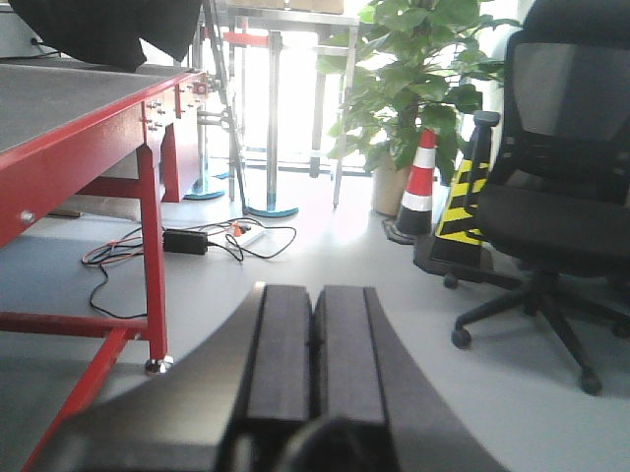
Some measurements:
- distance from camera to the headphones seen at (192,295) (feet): No headphones in this image.
- est. distance point (160,367) to point (257,17) (feet): 5.4
- depth at point (463,309) (feet): 5.9
